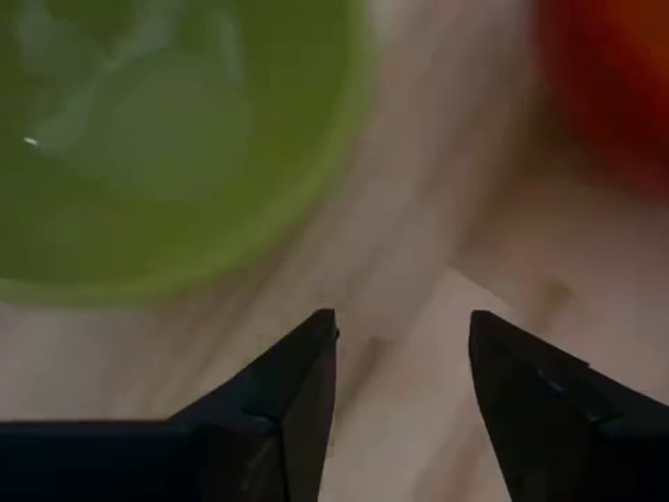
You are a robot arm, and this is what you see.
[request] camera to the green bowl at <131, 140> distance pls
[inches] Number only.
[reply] 9.1
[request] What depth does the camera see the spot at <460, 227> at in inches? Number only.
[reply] 9.3
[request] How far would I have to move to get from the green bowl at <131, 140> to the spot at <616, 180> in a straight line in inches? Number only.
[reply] 10.3
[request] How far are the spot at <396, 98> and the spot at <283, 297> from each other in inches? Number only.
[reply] 4.9
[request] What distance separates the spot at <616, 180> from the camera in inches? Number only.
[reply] 9.6
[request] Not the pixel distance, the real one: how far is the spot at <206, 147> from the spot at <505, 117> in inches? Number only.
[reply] 6.4
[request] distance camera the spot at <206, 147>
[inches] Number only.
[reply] 9.2
